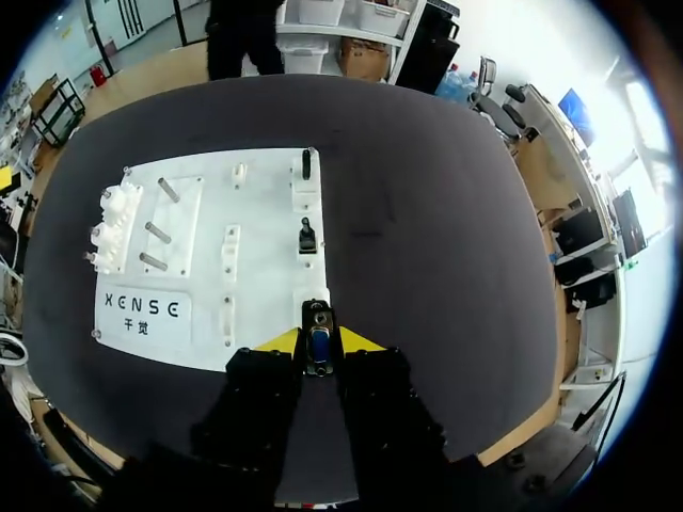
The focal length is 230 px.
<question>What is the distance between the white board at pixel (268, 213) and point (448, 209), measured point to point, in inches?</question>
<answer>9</answer>
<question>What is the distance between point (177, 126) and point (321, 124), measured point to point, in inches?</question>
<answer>9</answer>
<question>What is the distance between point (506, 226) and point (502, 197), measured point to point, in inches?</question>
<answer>2</answer>
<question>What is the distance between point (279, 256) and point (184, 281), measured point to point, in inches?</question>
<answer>4</answer>
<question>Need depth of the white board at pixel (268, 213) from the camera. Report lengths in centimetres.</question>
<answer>23</answer>
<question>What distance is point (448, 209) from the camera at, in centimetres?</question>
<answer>28</answer>
